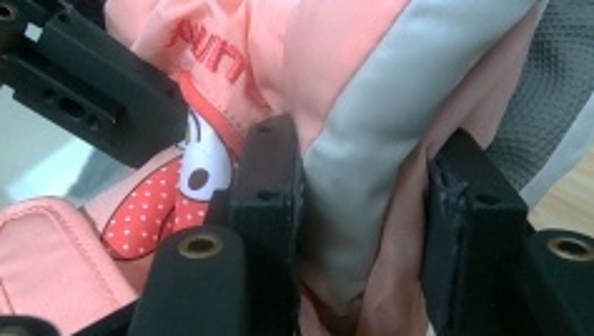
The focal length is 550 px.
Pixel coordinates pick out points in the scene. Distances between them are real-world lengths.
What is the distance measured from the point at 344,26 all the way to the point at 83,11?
0.084m

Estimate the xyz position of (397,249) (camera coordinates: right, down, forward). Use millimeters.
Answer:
(16, 13, 87)

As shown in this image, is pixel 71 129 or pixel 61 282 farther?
pixel 71 129

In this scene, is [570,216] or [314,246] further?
[570,216]

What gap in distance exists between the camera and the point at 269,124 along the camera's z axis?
0.092m

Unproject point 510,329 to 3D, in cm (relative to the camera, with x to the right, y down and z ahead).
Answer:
(2.8, 2.2, 7.4)

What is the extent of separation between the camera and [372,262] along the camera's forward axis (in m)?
0.090

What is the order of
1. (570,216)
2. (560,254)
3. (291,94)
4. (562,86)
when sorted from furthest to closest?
(570,216) > (562,86) > (291,94) > (560,254)

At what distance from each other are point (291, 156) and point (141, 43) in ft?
0.132

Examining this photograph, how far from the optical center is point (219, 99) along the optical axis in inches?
3.89

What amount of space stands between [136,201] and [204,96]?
0.88 inches

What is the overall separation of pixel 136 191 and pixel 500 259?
62 mm

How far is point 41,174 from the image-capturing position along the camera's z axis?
436mm

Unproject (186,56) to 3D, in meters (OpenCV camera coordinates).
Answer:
(-0.021, -0.022, 0.105)

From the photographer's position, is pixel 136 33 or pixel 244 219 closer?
pixel 244 219

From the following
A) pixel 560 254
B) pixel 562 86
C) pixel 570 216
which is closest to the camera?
pixel 560 254

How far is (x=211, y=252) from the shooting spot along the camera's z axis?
0.067m

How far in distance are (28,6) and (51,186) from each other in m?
0.342

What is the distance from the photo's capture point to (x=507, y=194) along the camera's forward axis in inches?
2.94

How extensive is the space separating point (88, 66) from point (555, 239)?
84 millimetres

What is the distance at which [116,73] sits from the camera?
98 mm

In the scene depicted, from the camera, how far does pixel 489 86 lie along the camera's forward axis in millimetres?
89

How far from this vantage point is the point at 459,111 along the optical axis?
8.7 cm
